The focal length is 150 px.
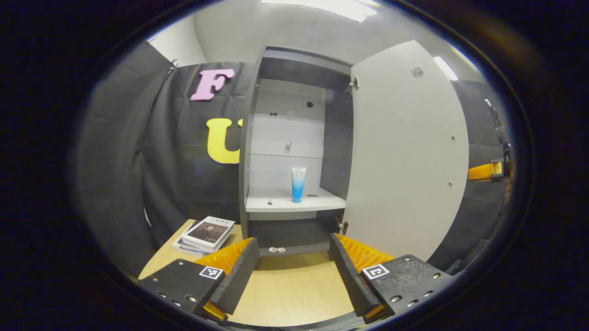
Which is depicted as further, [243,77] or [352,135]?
[243,77]

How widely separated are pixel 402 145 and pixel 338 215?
1.424ft

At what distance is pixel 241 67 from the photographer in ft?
3.049

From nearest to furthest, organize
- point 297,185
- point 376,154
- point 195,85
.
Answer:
point 376,154
point 297,185
point 195,85

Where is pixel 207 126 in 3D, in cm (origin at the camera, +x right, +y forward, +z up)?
(-60.7, 87.9, 33.0)

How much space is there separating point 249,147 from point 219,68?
1.061m

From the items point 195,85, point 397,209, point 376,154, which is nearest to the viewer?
point 397,209

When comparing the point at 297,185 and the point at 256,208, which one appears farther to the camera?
the point at 297,185

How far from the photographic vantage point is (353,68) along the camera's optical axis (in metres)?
0.479

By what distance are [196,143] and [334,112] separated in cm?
91.8

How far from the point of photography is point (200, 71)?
814 millimetres

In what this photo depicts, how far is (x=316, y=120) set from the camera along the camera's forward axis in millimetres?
824

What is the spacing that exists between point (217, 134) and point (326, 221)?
0.927m

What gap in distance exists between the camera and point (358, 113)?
0.493 metres

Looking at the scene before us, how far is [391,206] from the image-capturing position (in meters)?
0.330

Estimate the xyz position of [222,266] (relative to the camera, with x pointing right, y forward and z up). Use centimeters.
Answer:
(-5.6, 8.0, -8.9)

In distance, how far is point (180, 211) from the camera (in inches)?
32.69

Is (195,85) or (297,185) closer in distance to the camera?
(297,185)

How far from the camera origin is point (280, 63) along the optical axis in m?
0.488

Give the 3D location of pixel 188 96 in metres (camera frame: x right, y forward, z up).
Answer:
(-0.834, 0.816, 0.636)

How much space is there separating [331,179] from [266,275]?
0.612 meters

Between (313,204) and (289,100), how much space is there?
0.652 m

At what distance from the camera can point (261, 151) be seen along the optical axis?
0.767 metres
